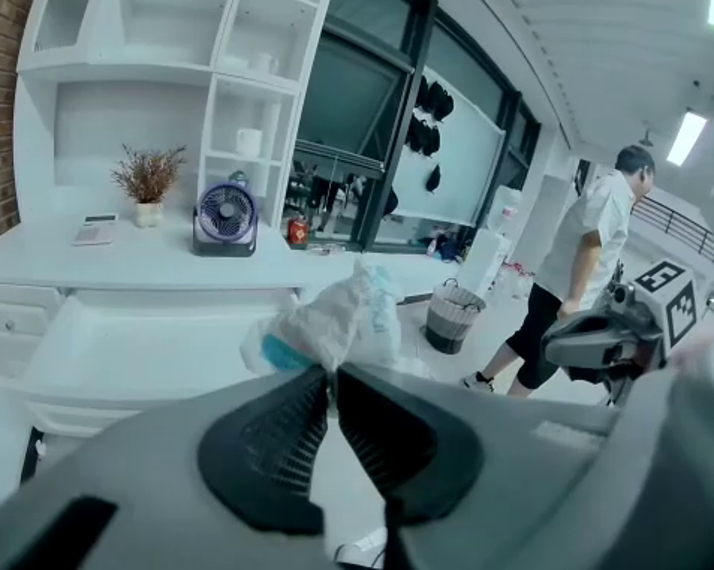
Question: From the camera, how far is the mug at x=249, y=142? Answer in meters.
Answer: 0.603 m

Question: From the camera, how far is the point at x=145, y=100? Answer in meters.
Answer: 0.450 m

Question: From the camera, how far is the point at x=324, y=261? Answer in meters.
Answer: 1.606 m

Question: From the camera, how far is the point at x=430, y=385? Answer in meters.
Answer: 0.087 m

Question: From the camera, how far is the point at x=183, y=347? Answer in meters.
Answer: 0.404 m

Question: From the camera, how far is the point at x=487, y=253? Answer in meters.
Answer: 2.207 m

